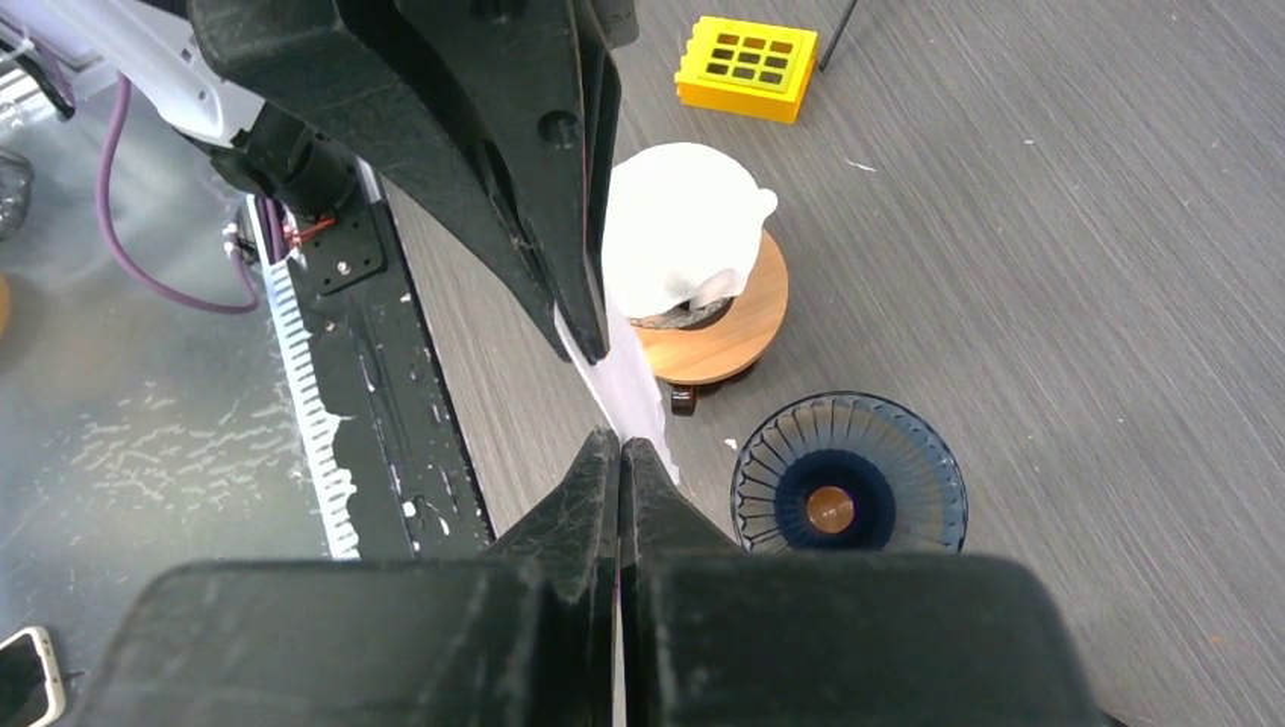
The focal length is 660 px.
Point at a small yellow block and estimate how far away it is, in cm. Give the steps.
Location: (747, 64)
Edge pixels: (683, 56), (808, 79)
Span in pixels = √((808 - 683)² + (79 - 56)²) = 127 px
Physical span ≈ 10.3 cm
Depth = focal length × physical span / span in pixels = 660 × 10.3 / 127 = 53.5 cm
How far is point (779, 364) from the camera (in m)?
0.489
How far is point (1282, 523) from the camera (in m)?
0.405
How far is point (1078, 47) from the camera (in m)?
0.502
